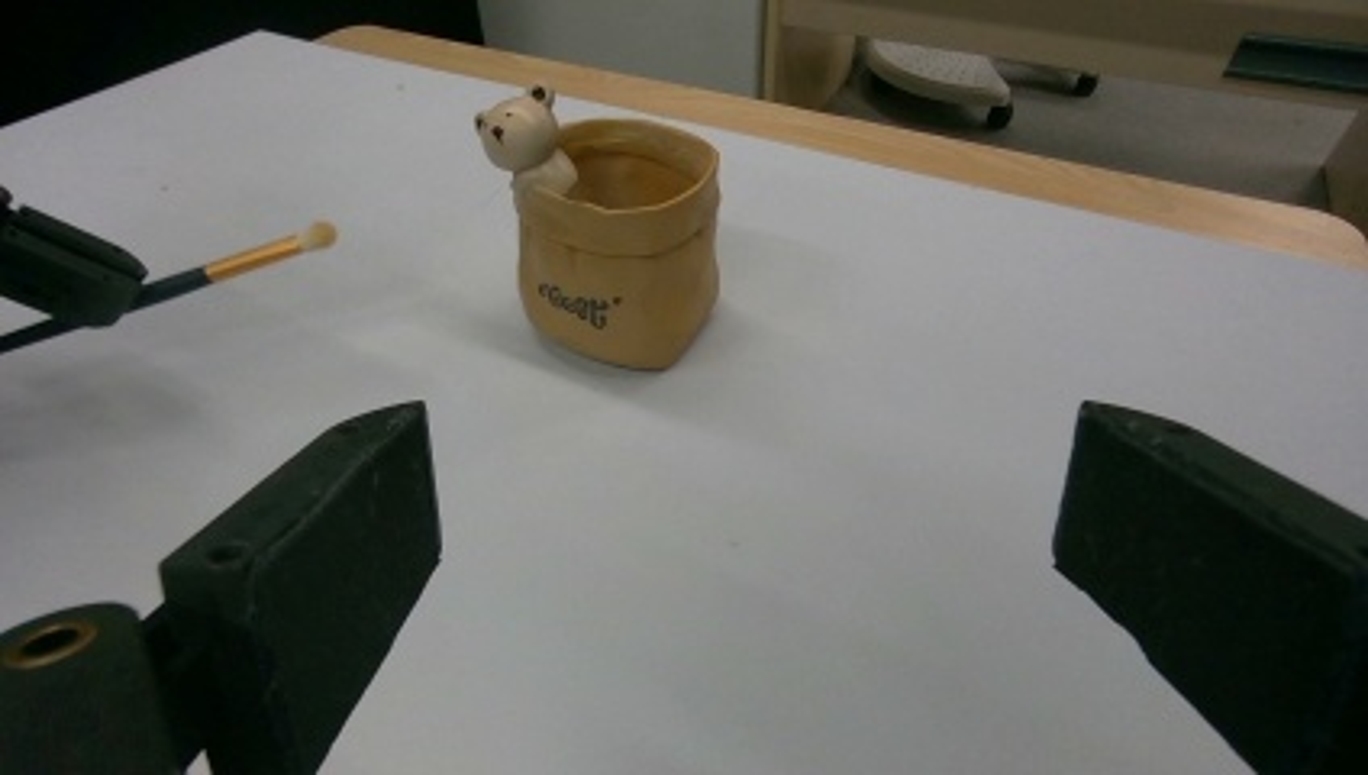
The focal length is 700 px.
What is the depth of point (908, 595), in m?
0.22
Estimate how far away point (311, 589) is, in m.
0.07
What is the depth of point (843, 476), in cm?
25.0
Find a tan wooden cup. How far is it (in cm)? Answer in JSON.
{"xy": [621, 237], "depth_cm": 24.2}
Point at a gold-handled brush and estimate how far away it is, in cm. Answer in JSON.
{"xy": [314, 237], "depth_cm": 27.9}
